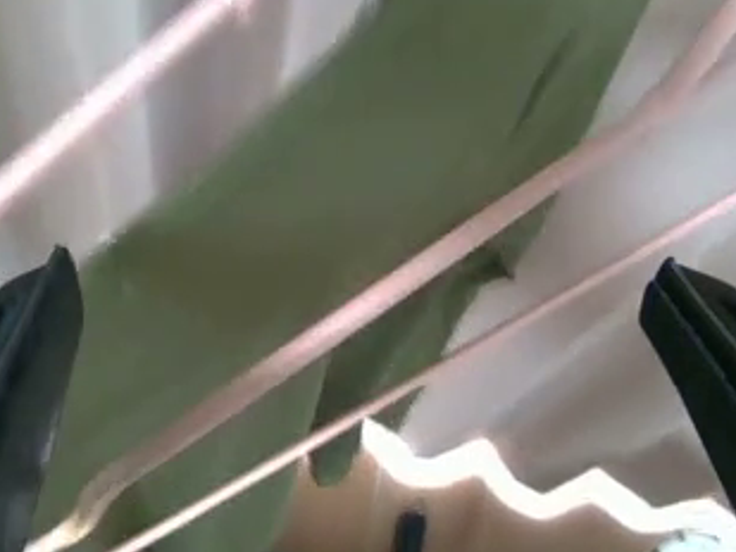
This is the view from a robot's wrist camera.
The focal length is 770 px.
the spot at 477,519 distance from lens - 116.3 centimetres
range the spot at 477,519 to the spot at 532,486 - 10.5 centimetres
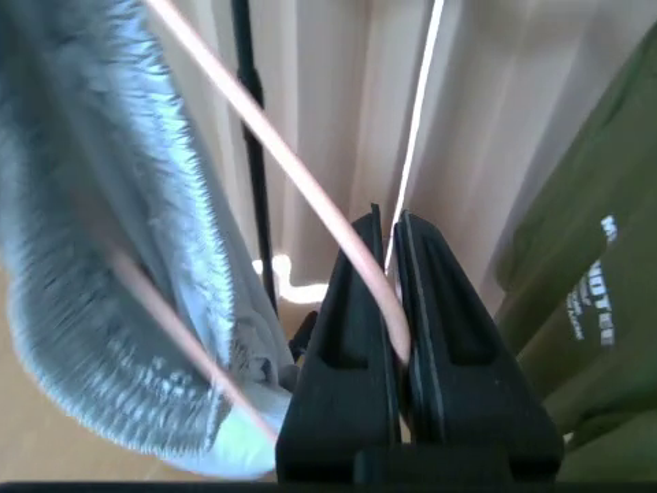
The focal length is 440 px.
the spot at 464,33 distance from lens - 57.3 centimetres
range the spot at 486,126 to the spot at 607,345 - 41.5 centimetres
